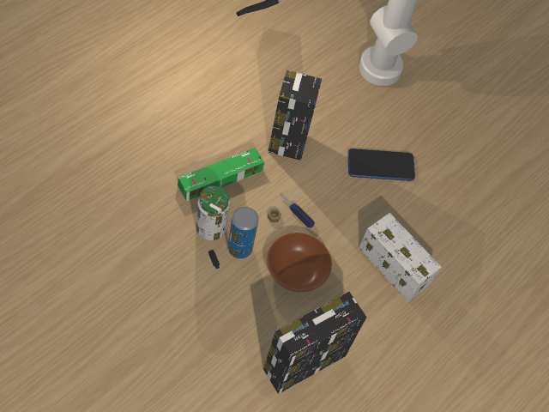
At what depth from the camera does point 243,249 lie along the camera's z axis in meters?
1.780

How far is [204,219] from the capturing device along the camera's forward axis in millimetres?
1758

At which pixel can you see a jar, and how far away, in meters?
(212, 213), 1.733 meters

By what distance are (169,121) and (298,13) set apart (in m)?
0.463

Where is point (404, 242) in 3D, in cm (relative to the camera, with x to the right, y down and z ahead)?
(26.6, 7.5, 178.1)

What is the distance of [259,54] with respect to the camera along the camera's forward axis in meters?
2.098

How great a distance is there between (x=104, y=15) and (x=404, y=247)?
0.926 metres

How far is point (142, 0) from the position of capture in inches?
84.26

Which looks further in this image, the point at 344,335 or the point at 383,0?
the point at 383,0

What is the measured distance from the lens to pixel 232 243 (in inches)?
69.83

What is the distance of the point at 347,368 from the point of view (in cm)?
172.9

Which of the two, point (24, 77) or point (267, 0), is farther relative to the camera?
point (24, 77)

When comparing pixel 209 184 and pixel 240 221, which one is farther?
pixel 209 184

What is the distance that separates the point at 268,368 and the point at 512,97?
37.06 inches

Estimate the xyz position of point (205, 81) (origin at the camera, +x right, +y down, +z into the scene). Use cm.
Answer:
(-16.2, -29.0, 203.9)

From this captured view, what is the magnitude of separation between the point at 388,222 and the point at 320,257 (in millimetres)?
159

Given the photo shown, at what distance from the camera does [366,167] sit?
1.962 meters

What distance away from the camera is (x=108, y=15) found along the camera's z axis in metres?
2.105
